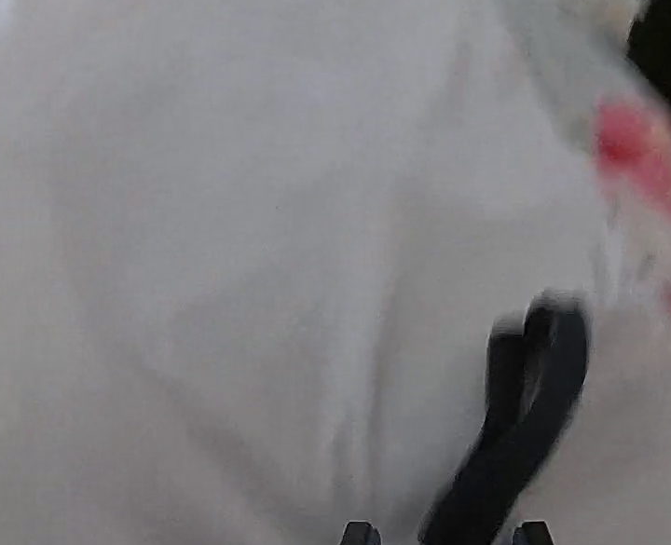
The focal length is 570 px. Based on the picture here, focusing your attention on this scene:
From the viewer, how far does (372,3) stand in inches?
13.90

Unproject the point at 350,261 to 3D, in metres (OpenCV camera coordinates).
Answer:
(0.005, -0.004, 0.197)

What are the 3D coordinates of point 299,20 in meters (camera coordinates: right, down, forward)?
(-0.026, -0.148, 0.313)

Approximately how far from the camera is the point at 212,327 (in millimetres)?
167

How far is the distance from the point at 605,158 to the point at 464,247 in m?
0.15

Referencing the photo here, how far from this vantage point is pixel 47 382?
14.4cm

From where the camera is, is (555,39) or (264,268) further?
(555,39)

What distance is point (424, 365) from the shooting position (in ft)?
0.57

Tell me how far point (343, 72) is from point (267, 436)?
0.661 ft

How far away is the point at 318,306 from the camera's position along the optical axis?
18.0 centimetres

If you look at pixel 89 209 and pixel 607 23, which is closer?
pixel 89 209

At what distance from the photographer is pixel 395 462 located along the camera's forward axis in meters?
0.15

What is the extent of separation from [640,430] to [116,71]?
0.894 ft

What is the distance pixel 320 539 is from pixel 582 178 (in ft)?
0.78

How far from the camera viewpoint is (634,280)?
242mm

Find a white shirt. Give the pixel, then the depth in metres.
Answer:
[129,287], 0.170 metres

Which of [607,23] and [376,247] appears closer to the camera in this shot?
[376,247]

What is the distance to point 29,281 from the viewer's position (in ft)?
0.54
